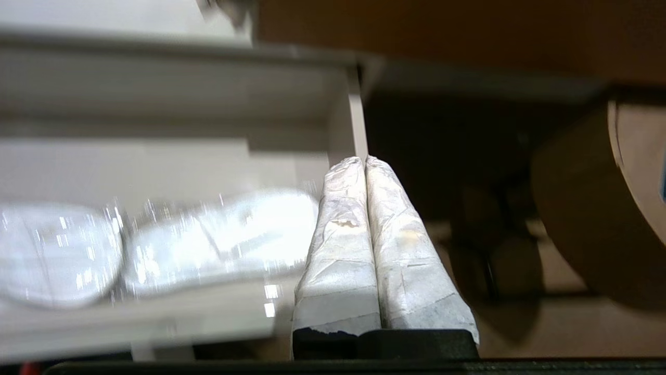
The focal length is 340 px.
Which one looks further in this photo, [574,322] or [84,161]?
[574,322]

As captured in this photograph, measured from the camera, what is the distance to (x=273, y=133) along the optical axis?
0.545 meters

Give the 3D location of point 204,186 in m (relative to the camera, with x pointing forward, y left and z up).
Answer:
(0.496, 0.195, 0.005)

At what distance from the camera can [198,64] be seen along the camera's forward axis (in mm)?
380

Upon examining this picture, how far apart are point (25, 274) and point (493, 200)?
1110 mm

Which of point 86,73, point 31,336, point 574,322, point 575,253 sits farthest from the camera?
point 574,322

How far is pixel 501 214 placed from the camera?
1058 millimetres

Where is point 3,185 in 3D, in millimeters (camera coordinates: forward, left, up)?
(440, 443, 6)

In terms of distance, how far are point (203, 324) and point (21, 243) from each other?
28.0 centimetres

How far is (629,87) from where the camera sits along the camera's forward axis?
0.468 m

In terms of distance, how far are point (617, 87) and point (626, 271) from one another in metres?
0.267

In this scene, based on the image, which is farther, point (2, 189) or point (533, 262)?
point (533, 262)

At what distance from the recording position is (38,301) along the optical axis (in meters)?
0.374

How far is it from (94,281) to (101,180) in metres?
0.154

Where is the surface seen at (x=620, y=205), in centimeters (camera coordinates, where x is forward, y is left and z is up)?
(45.1, -38.9, -2.1)

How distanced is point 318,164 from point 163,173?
233 millimetres

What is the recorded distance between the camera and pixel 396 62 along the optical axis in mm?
388

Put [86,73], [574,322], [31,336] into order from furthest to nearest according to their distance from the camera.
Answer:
[574,322], [86,73], [31,336]

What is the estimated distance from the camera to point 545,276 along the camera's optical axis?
40.56 inches

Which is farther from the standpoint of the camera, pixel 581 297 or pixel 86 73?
pixel 581 297

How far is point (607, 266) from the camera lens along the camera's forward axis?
505 millimetres

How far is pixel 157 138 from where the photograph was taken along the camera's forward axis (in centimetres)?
50.5

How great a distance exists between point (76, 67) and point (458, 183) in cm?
98.0
